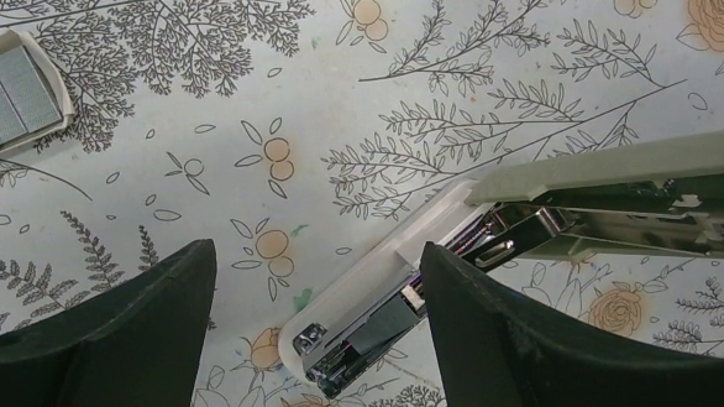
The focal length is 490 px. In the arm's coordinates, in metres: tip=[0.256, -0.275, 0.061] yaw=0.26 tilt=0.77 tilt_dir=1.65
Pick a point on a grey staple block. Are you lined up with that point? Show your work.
Grey staple block: at (15, 68)
Going straight down, the gripper lands at: (301, 229)
Offset right in the picture ≈ -0.097 m
Offset up in the picture ≈ 0.058 m
Picture right, in the arm's axes = (cos(yaw), sin(yaw)) = (cos(0.26), sin(0.26)) = (0.966, 0.257)
Picture up, in the arm's axes = (-sin(yaw), cos(yaw)) = (-0.257, 0.966)
Move = offset right * picture right + offset up * picture up = -0.097 * (0.966, 0.257) + 0.058 * (-0.257, 0.966) = (-0.109, 0.031) m
Goal = tip + move = (0.256, -0.275) + (-0.109, 0.031) = (0.147, -0.244) m
Distance to move = sqrt((-0.109)^2 + 0.031^2) = 0.113 m
Lined up (within 0.02 m)? 0.113 >= 0.02, so no
